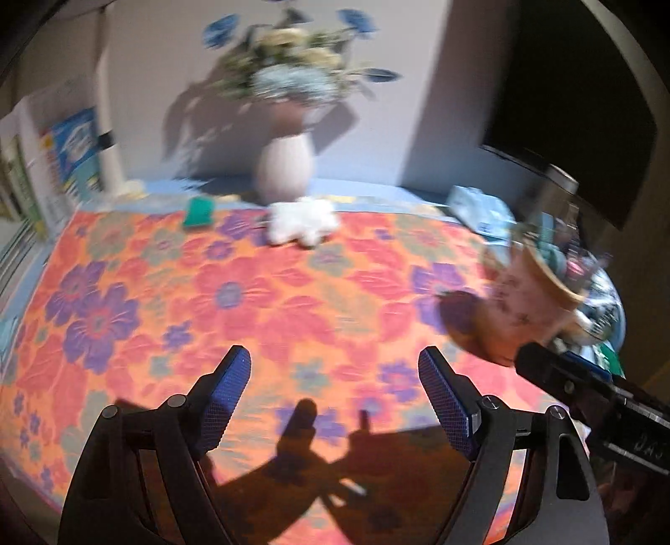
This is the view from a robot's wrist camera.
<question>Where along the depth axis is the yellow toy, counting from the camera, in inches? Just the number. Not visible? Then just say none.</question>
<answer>none</answer>
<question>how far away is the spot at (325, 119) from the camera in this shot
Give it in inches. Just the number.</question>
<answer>16.0</answer>
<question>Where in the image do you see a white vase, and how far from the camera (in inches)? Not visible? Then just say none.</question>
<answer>(284, 167), 12.9 in</answer>
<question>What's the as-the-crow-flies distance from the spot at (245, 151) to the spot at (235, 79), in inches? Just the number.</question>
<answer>6.6</answer>
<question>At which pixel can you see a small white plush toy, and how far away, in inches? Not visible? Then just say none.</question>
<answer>(302, 220), 12.2 in</answer>
